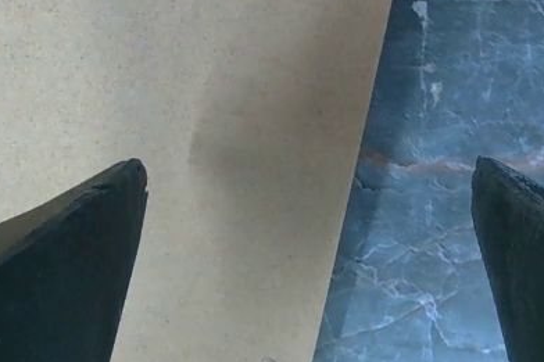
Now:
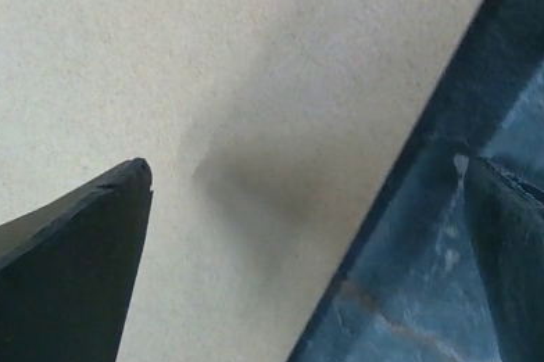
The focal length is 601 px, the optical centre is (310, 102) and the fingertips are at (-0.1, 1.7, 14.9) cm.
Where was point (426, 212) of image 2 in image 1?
[404, 60]
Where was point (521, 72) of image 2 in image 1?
out of view
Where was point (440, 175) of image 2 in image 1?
[405, 21]
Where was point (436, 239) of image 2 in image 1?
[419, 78]
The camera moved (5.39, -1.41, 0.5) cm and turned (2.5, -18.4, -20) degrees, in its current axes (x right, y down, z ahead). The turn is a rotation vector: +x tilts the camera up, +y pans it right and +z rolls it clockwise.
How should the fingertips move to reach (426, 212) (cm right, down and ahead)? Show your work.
In image 1: (404, 60)
Lens distortion: small
Corrected for the turn = (404, 60) rotated by (-2.5, 18.4, 20) degrees = (621, 157)
Disparity in x = 621 - 426 = 195 px
Pixels from centre = 621 - 310 = 311 px
Depth = (focal length × move right - pixels from centre × move ahead) / disparity = (601 × 5.39 - 311 × 0.5) / 195 = (3239.39 - 155.5) / 195 = 3083.89 / 195 = 15.8 cm
Right of the camera = (x - centre x) × depth / focal length = (426 - 310) × 15.8 / 601 = 3.0 cm
Down from the camera = (y - centre y) × depth / focal length = (212 - 102) × 15.8 / 601 = 2.9 cm
Offset = (right, down, depth) - fingertips = (3.0, 2.9, 15.8) - (-0.1, 1.7, 14.9) = (3.1, 1.2, 0.9) cm
If I closed now, would that point be between the fingertips? maybe
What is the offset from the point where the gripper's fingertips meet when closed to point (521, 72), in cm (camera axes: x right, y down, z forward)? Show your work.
In image 1: out of view, so can't triangulate
Depth by eye ≈ 14.7 cm
Right of the camera = (x - centre x) × depth / focal length = (521 - 310) × 14.7 / 601 = 5.2 cm
Down from the camera = (y - centre y) × depth / focal length = (72 - 102) × 14.7 / 601 = -0.7 cm
Offset = (right, down, depth) - fingertips = (5.2, -0.7, 14.7) - (-0.1, 1.7, 14.9) = (5.3, -2.4, -0.2) cm
If I closed now, would that point be between the fingertips? no
